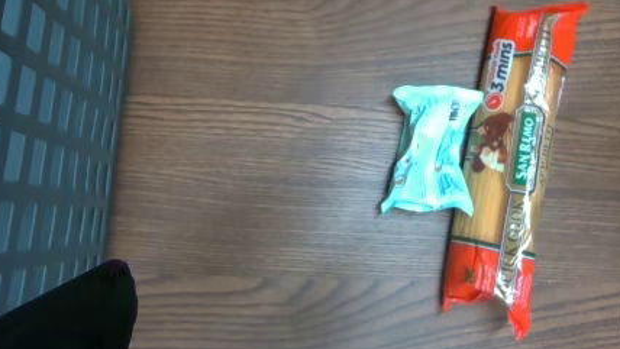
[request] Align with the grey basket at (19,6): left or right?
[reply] left
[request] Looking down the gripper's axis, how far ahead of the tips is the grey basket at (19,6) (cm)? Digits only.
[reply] 18.4
